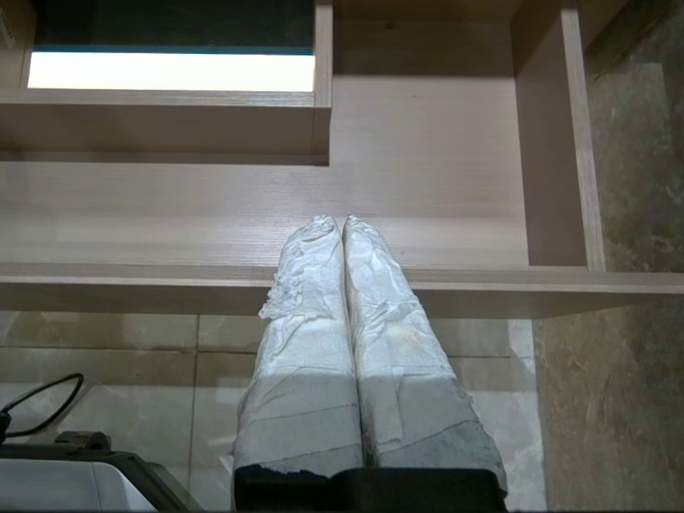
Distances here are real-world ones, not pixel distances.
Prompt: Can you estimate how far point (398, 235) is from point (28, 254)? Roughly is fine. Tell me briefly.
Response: Roughly 18 in.

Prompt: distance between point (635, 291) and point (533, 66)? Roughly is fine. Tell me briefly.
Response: That's roughly 13 in.

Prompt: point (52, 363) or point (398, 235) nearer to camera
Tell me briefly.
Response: It looks like point (398, 235) is nearer.

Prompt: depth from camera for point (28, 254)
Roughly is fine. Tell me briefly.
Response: Looks like 23 in.

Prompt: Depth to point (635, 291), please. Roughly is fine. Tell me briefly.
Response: 17 in or so.

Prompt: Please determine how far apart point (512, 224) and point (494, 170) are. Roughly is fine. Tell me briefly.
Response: Roughly 3 in in a straight line.

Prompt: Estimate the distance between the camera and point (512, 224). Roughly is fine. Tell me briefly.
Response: Roughly 25 in.

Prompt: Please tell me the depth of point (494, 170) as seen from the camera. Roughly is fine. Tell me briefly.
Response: Roughly 26 in.

